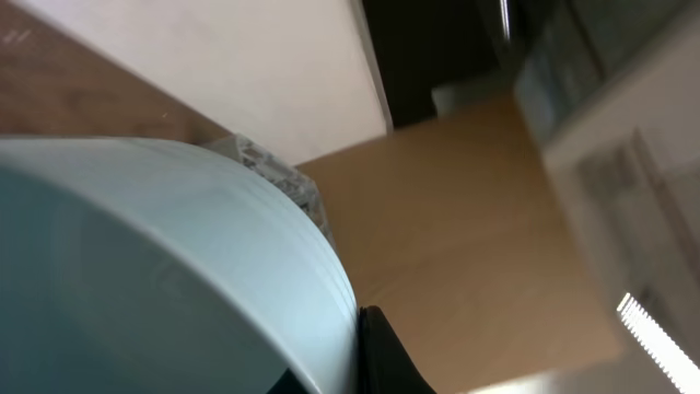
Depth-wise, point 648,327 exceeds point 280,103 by 72.9 in.
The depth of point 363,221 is 45.4 in.
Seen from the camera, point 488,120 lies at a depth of 43.9 in.
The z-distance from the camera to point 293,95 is 30.9 in.
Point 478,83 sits 45.3 in from the camera.
